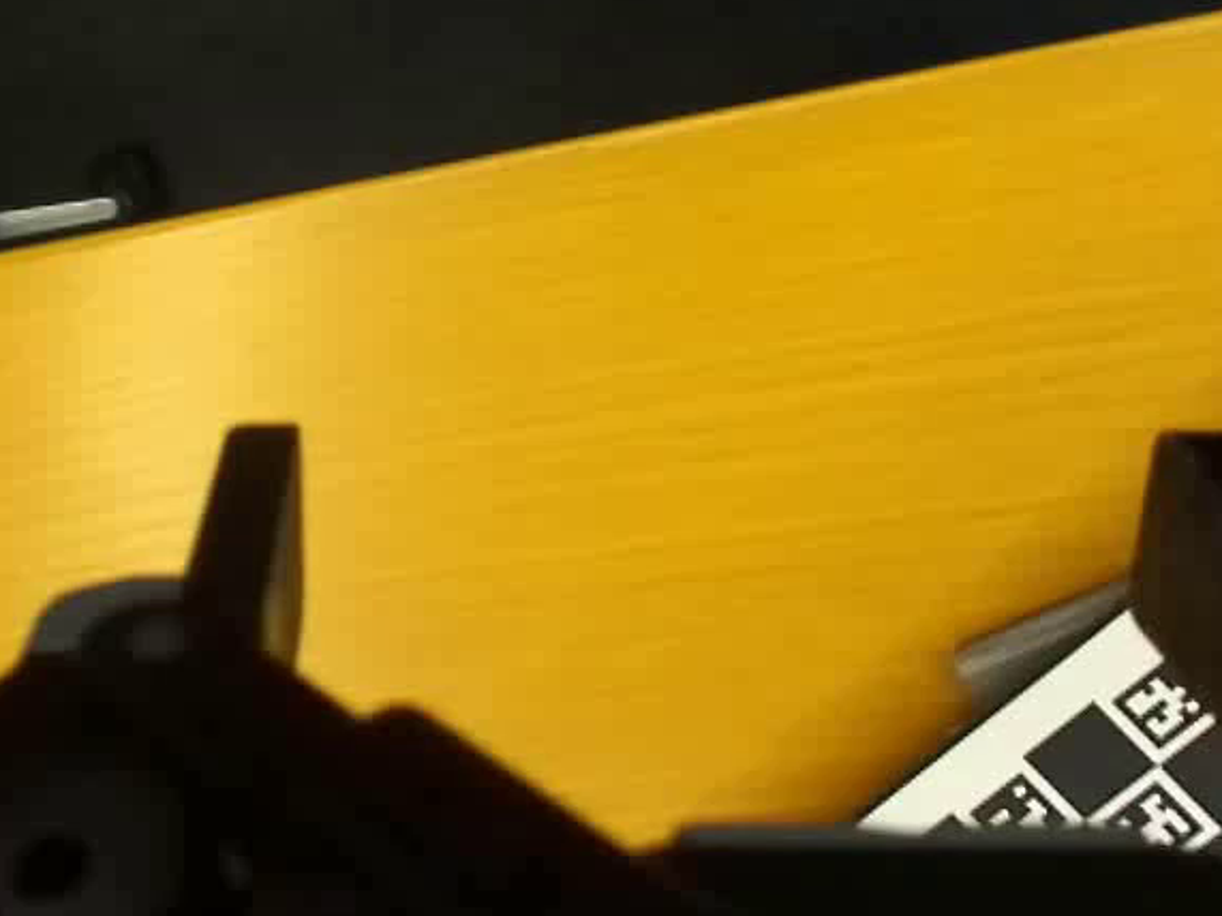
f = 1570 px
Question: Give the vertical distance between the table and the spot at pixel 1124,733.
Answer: ~0.7 inches.

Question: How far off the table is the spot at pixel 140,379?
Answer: ~0.0 inches.

